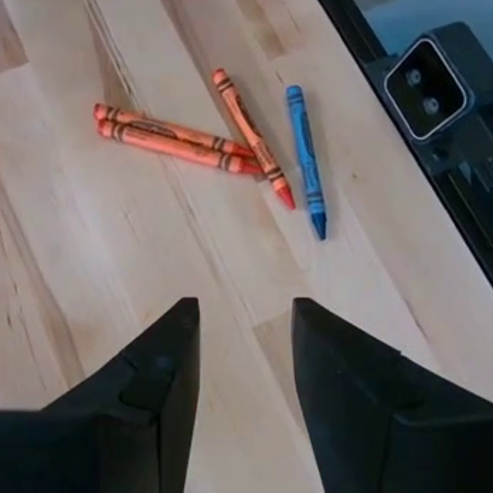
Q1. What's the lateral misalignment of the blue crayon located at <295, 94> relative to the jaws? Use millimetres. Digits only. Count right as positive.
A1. 40

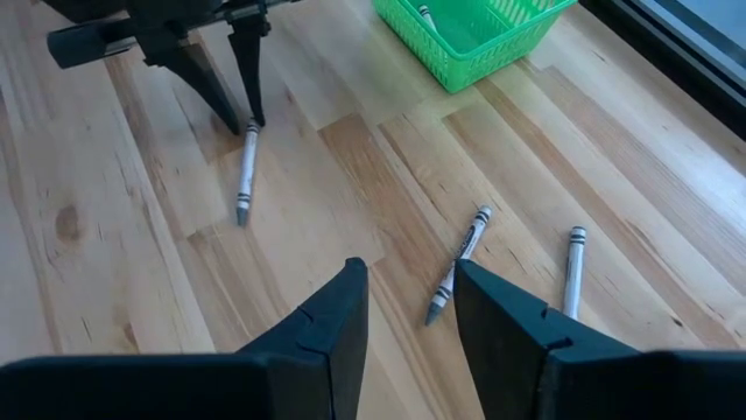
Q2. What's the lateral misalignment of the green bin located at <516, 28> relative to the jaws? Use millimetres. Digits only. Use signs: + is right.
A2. 86

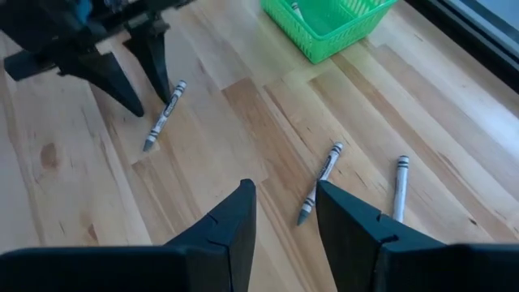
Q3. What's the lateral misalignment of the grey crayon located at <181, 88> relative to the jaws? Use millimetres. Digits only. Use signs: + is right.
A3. -108

